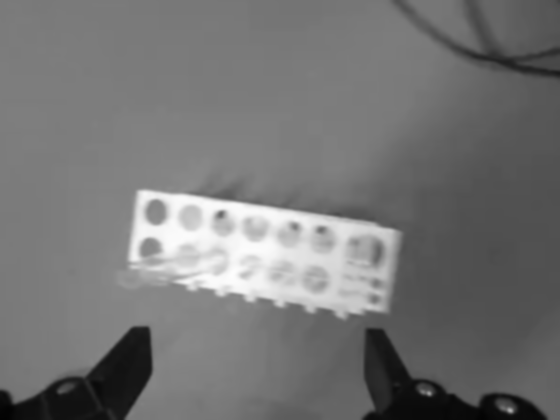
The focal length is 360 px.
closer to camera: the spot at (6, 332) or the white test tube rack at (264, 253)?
white test tube rack at (264, 253)
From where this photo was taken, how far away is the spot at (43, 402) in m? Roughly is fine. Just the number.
0.09
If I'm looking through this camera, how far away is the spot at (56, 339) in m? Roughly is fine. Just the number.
0.43
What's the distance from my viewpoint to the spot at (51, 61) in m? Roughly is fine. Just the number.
0.43
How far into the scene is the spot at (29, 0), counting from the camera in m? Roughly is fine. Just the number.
0.43
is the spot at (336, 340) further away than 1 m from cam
no
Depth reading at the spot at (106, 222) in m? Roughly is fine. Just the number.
0.42
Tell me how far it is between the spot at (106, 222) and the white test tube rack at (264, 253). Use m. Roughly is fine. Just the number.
0.22
